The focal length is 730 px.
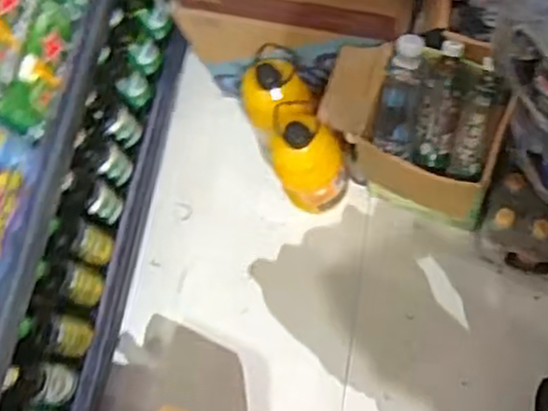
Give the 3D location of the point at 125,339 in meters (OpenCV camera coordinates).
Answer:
(-0.249, 0.232, 1.417)

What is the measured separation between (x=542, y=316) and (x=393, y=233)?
315mm

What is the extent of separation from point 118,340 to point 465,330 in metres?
0.627

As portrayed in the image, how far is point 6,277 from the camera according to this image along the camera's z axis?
1.067 metres

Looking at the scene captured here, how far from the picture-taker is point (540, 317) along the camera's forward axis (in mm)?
1284

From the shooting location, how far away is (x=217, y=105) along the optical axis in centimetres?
154.5

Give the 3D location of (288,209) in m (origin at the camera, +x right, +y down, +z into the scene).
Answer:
(0.035, 0.006, 1.440)

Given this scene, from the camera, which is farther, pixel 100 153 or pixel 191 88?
pixel 191 88

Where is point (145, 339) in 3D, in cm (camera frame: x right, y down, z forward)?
(-21.5, 23.3, 140.9)

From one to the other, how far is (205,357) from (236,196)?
0.309 metres

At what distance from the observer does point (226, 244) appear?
146.0 cm

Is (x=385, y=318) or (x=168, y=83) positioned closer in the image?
(x=385, y=318)

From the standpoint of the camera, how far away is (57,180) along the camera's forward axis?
118.0 cm

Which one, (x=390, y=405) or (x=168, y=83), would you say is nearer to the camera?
(x=390, y=405)

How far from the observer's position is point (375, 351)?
1.340 metres

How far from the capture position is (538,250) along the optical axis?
3.787ft

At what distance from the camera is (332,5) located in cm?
108.4

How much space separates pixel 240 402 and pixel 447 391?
1.184ft

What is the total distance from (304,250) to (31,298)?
1.568 feet

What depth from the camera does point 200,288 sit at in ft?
4.723

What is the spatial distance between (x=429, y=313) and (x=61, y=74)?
0.744 metres
